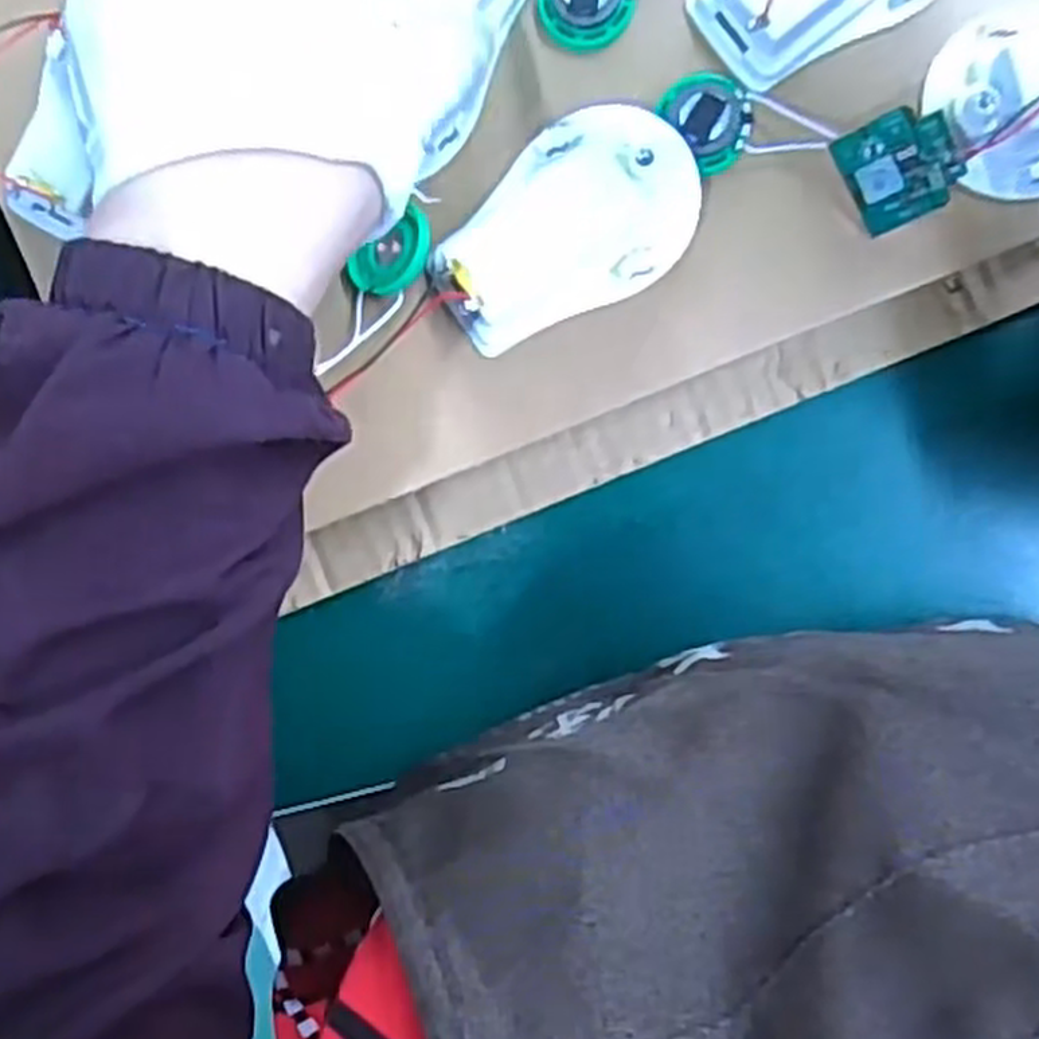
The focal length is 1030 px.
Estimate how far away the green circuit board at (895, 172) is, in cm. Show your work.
Endpoints: (848, 191), (954, 140)
Real span ≈ 3.3 cm
Span in the image = √((954 - 848)² + (191 - 140)²) = 118 px
Depth = focal length × real span / span in the image = 1030 × 3.3 / 118 = 28.8 cm
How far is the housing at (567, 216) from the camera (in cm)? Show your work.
Endpoints: (436, 284), (690, 147)
Real span ≈ 8.3 cm
Span in the image = √((690 - 436)² + (284 - 147)²) = 289 px
Depth = focal length × real span / span in the image = 1030 × 8.3 / 289 = 29.6 cm
